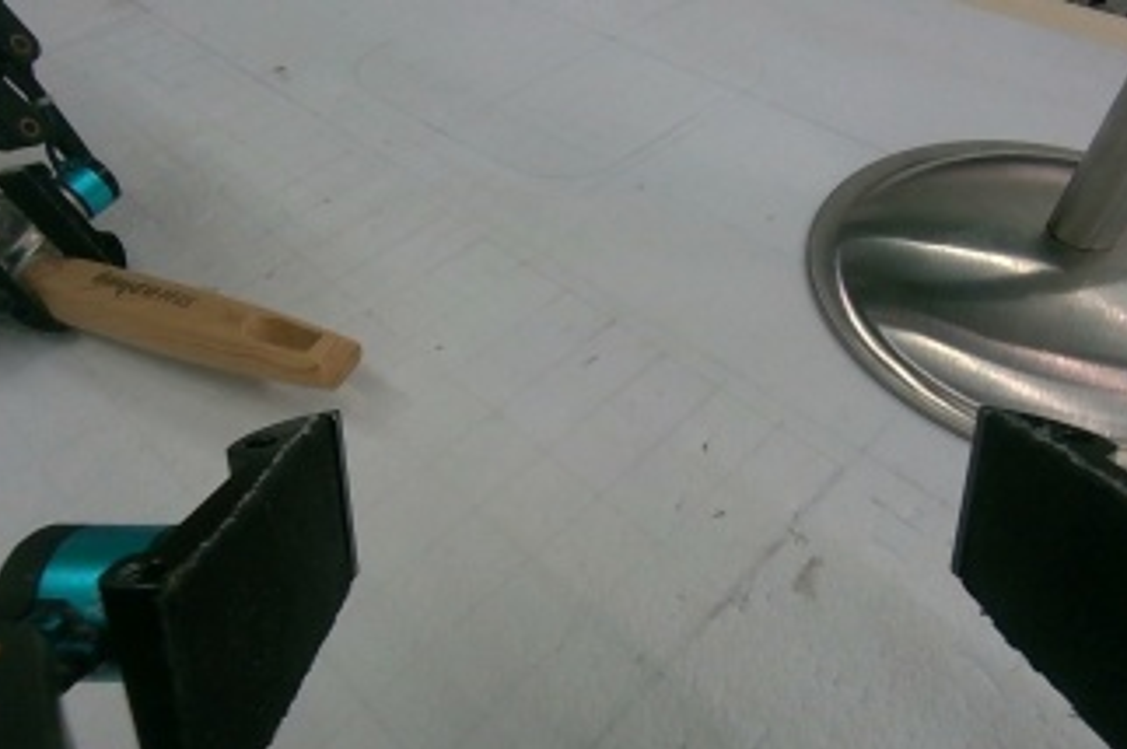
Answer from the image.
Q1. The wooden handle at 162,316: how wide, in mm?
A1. 21 mm

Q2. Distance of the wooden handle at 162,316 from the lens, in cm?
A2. 20.7 cm

